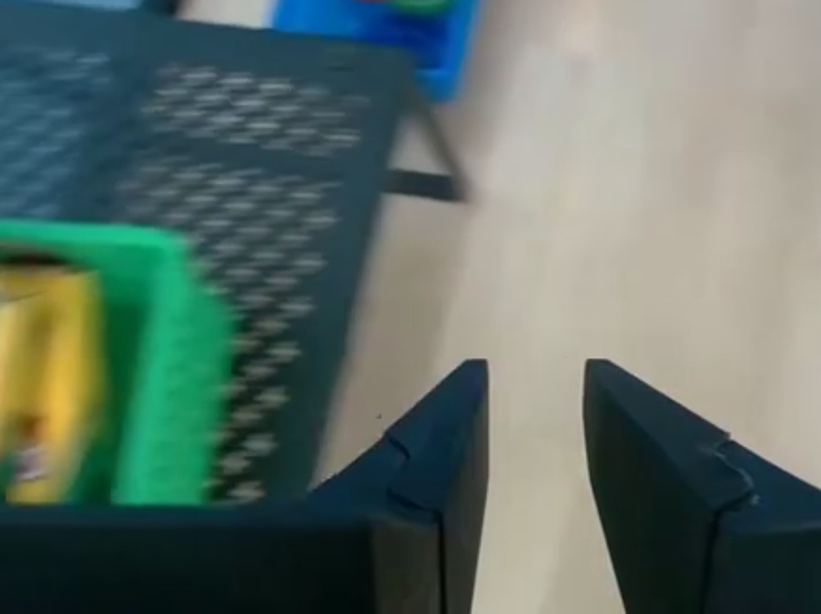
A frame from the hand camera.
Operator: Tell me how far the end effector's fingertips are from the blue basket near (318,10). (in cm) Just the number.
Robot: 34.1
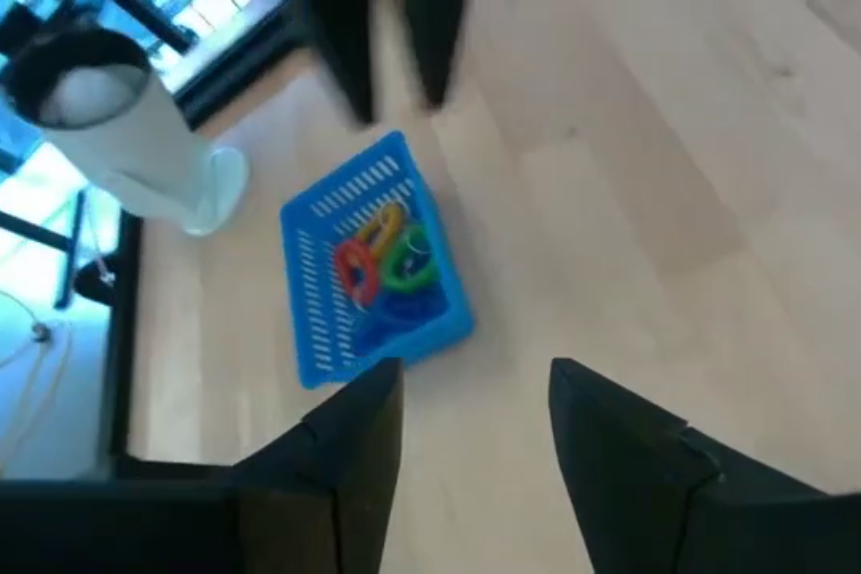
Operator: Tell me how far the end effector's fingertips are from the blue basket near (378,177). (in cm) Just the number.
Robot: 29.2
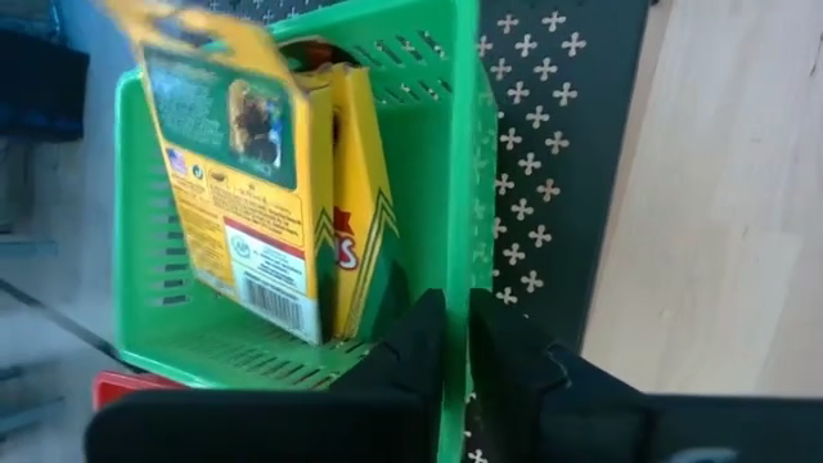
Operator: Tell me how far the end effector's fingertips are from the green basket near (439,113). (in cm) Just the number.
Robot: 8.2
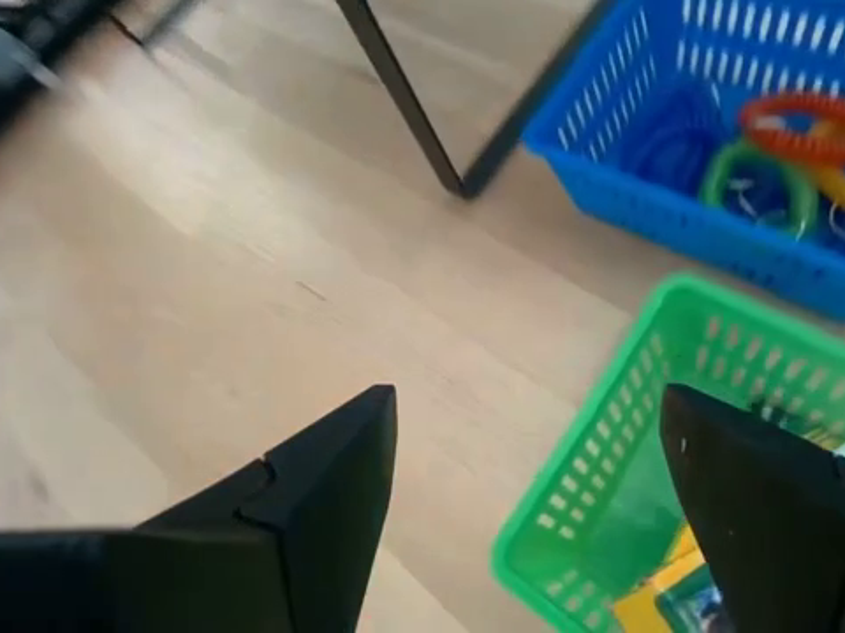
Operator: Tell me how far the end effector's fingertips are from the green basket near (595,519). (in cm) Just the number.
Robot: 12.7
